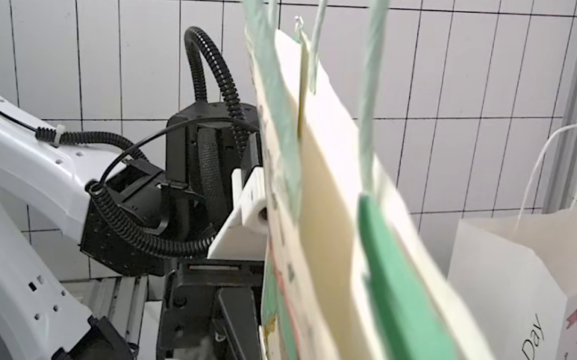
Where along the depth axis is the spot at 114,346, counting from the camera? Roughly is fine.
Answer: Around 53 centimeters
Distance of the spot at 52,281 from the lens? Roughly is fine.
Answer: Around 51 centimeters
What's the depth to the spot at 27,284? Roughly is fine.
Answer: Around 49 centimeters
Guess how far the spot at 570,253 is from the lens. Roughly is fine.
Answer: Around 56 centimeters
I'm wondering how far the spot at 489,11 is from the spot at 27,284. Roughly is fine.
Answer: Around 70 centimeters
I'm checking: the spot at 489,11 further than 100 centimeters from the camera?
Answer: No
